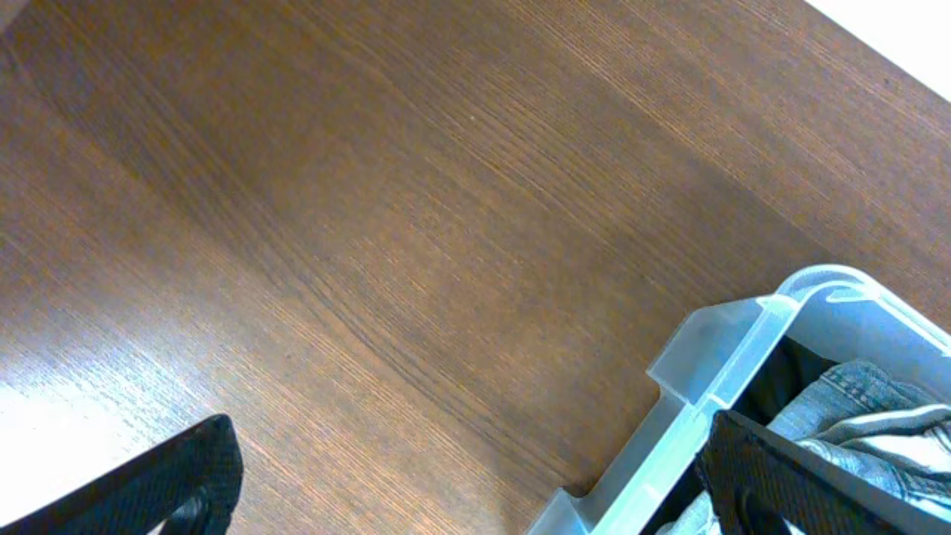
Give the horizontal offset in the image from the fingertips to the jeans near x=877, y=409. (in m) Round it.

Roughly 0.28 meters to the right for the jeans near x=877, y=409.

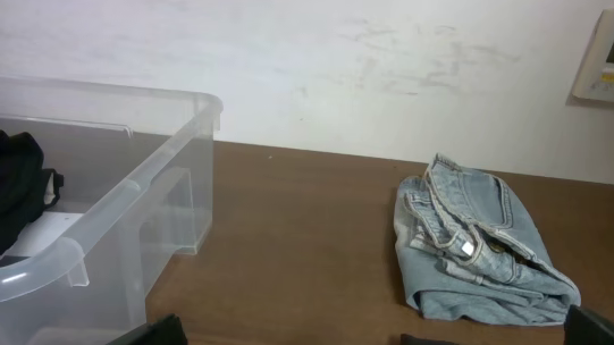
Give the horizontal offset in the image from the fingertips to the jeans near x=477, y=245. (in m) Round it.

Roughly 0.11 meters to the right for the jeans near x=477, y=245.

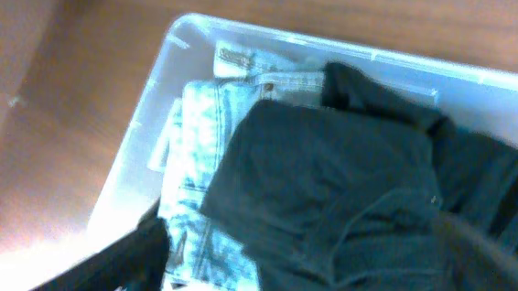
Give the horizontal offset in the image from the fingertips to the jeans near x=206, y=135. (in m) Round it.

Roughly 0.08 meters to the left for the jeans near x=206, y=135.

